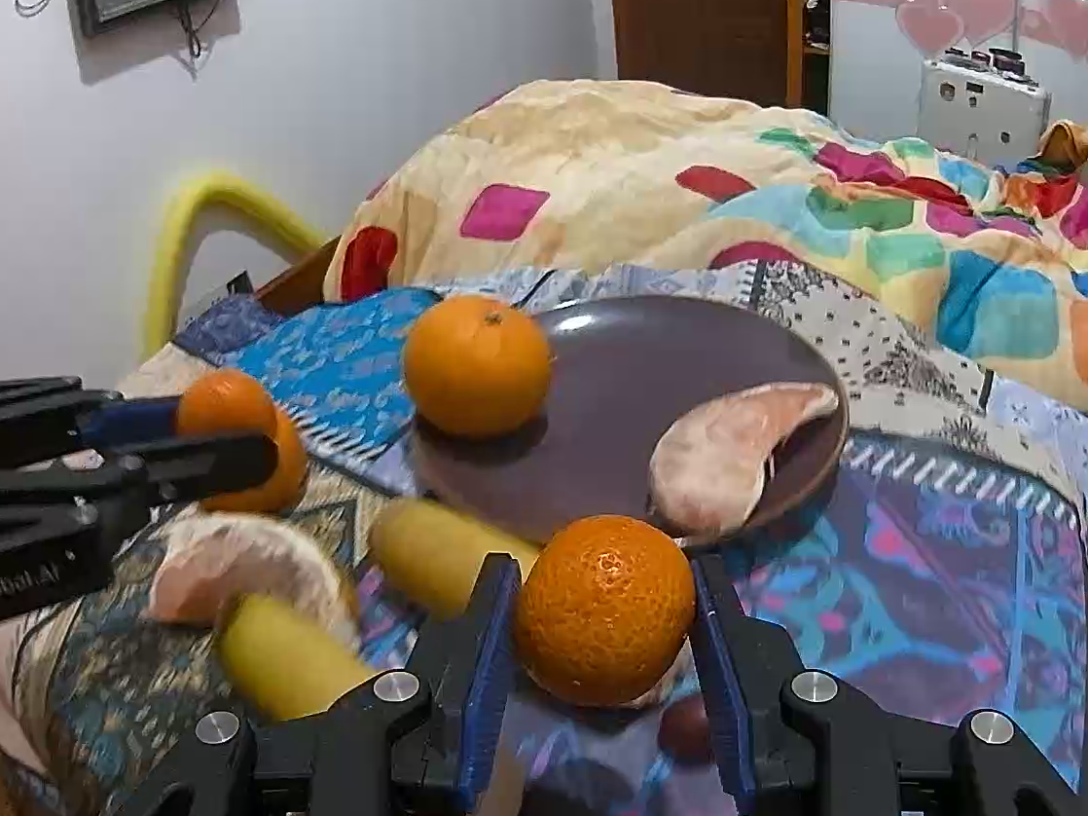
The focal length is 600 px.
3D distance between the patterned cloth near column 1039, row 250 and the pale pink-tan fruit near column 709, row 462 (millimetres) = 529
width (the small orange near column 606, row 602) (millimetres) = 30
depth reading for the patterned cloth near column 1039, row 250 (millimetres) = 476
